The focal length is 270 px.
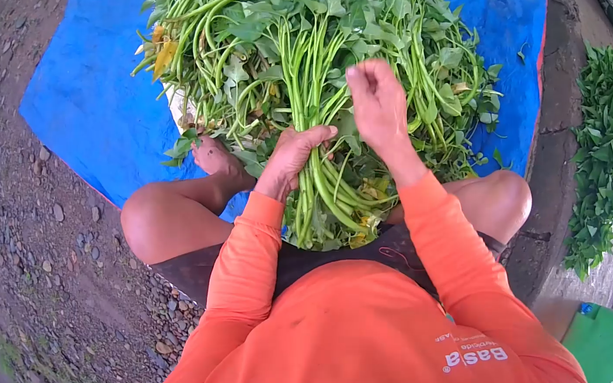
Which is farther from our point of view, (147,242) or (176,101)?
(176,101)

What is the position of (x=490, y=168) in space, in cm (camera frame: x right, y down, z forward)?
(64.5, -7.5, 78.3)

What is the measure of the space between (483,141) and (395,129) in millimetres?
676

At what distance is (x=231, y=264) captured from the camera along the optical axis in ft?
1.220

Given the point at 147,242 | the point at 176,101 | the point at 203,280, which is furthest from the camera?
the point at 176,101

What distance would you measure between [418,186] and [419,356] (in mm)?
225

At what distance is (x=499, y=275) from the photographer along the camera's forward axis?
0.287m

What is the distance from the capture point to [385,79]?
32.5cm

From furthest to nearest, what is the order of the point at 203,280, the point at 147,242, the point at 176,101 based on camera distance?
the point at 176,101 > the point at 203,280 > the point at 147,242

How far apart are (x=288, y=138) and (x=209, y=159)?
1.291 ft

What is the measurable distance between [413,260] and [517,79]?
0.921m

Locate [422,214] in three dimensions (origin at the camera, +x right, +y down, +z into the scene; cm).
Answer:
(15.8, 3.4, 34.5)

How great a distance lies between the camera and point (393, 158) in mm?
349

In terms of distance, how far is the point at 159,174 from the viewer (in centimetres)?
76.8

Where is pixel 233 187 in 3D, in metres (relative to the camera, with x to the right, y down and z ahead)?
(-0.185, -0.008, 0.666)

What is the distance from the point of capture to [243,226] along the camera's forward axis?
0.395 metres

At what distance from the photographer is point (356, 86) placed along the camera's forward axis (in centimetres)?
33.8

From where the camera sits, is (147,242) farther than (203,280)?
No

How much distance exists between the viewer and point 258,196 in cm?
41.3

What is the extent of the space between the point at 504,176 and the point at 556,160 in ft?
1.770

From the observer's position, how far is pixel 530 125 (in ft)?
2.509

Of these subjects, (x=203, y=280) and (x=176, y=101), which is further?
(x=176, y=101)

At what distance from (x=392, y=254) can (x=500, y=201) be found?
222mm
